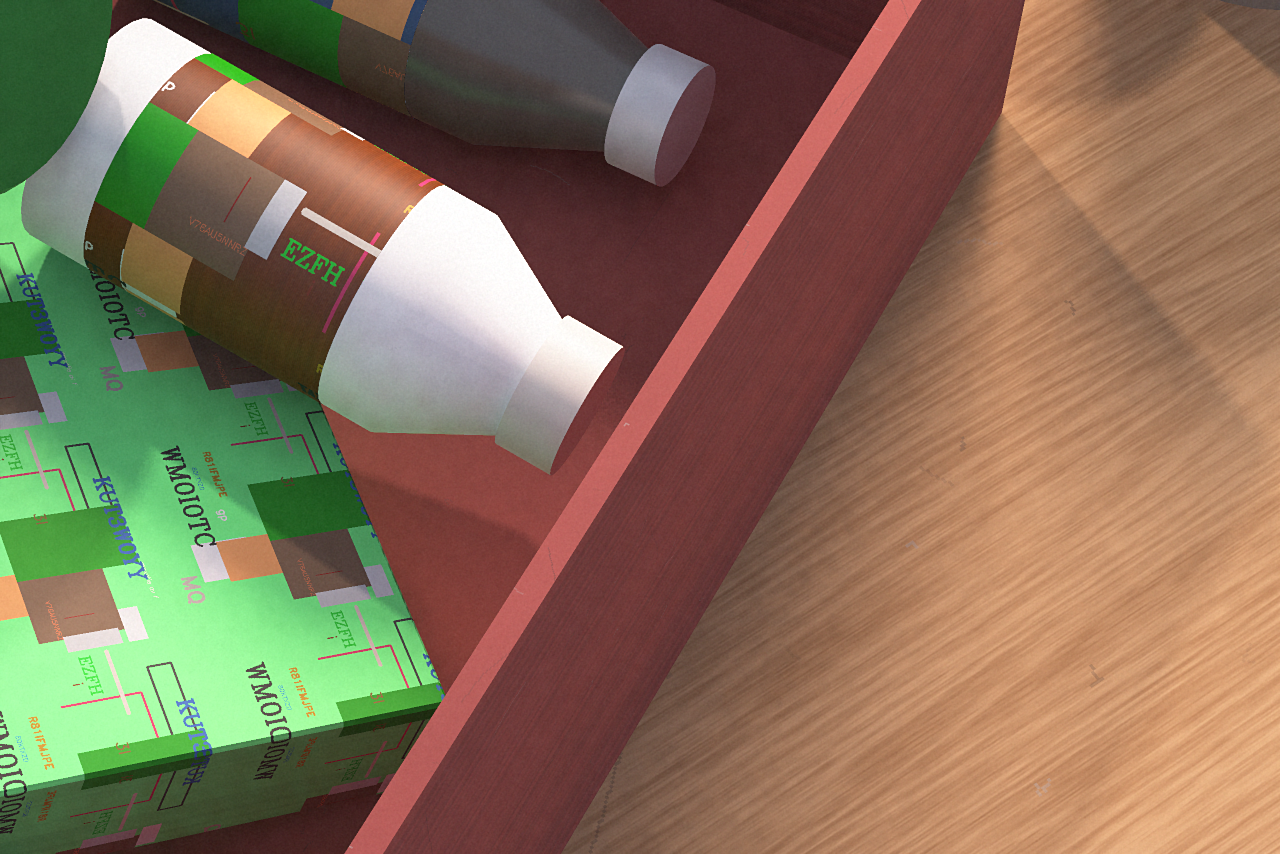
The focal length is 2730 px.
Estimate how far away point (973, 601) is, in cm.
59.5
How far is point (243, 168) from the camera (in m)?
0.537
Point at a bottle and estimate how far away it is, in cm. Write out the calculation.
Position in the image: (313, 254)
Endpoints: (79, 119), (593, 416)
Apparent span = √((593 − 79)² + (416 − 119)²) = 594 px
True span ≈ 11.8 cm
Depth = focal length × true span / apparent span = 2730 × 11.8 / 594 = 54.2 cm
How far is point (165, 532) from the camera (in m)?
0.542
